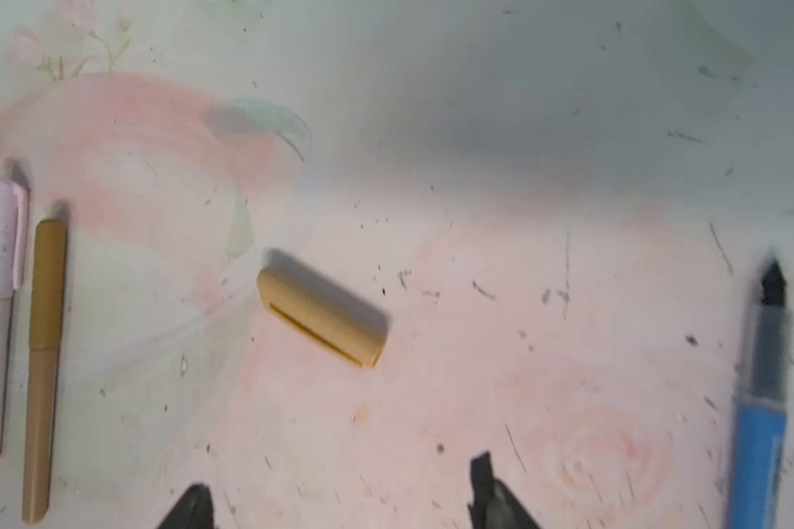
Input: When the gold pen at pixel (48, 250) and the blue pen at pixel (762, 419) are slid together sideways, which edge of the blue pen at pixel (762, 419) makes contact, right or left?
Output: left
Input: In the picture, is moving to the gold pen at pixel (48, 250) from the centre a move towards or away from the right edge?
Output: away from
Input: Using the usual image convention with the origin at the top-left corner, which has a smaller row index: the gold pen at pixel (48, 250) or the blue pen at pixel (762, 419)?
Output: the gold pen
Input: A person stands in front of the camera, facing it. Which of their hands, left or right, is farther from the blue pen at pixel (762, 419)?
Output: right
